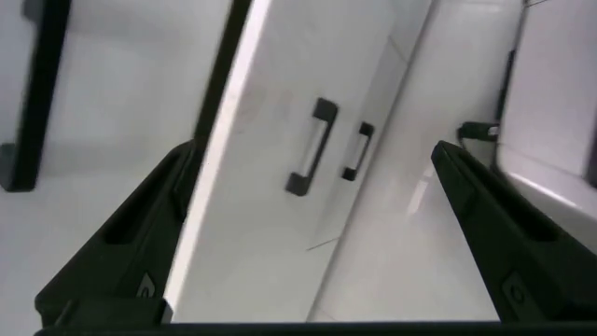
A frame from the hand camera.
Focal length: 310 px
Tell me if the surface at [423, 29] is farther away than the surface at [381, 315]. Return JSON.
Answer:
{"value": false}
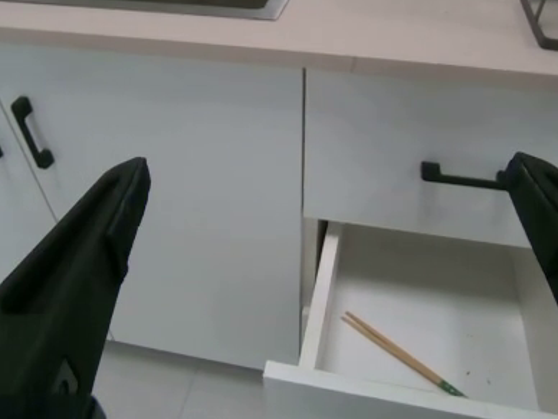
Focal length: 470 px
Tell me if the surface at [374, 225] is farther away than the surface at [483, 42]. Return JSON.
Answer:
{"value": true}
